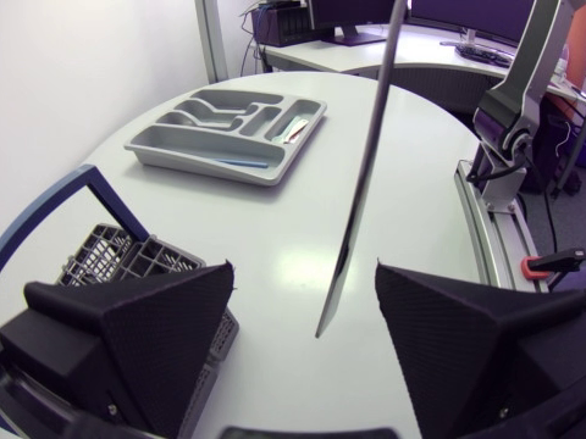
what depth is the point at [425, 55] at 39.4 inches.
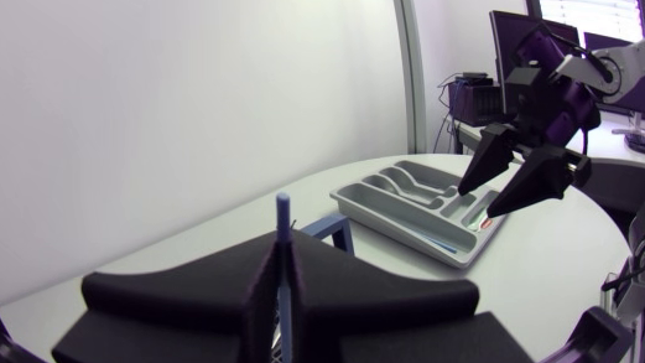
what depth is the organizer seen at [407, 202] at 22.7 inches.
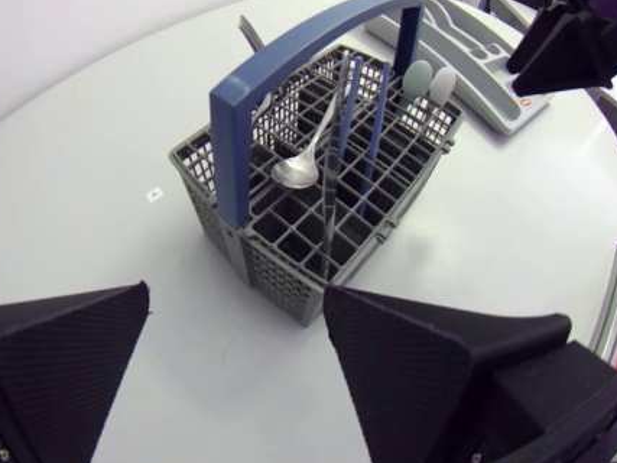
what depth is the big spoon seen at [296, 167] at 7.7 inches.
